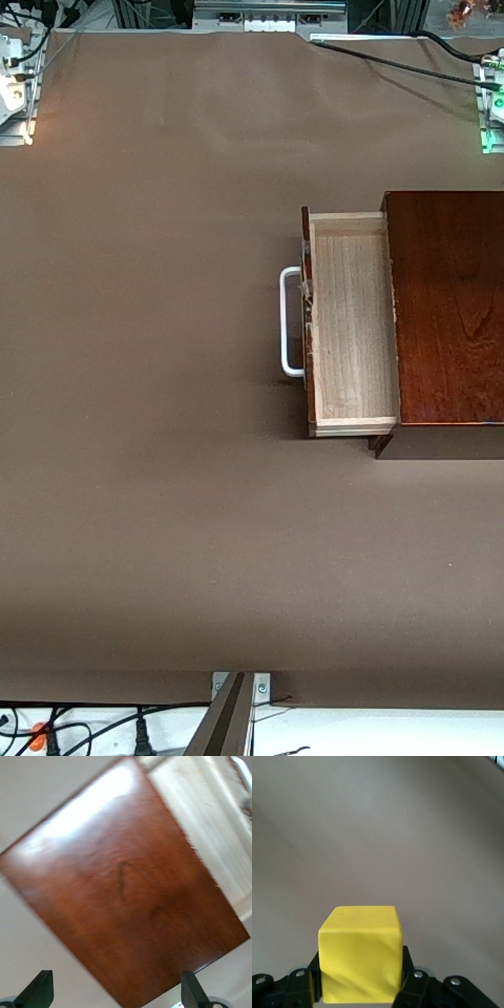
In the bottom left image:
Q1. How far ahead along the tool axis is the glossy reddish-brown lid located at column 118, row 891 from the TCP?
A: 6.8 inches
B: 10.4 inches
A1. A: 6.8 inches

